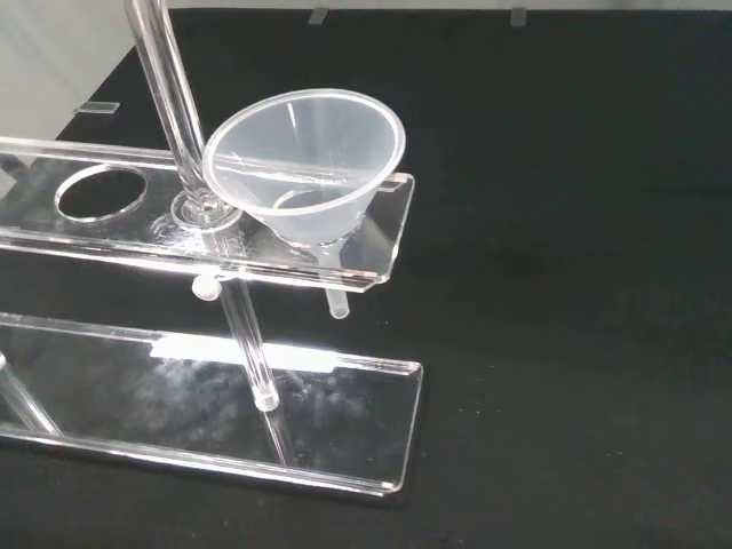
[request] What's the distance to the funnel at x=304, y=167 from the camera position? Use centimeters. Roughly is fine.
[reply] 34 cm.
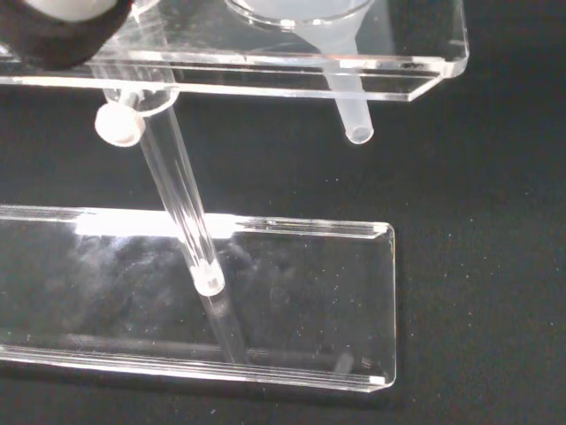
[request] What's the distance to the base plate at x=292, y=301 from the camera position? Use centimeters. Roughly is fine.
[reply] 29 cm.
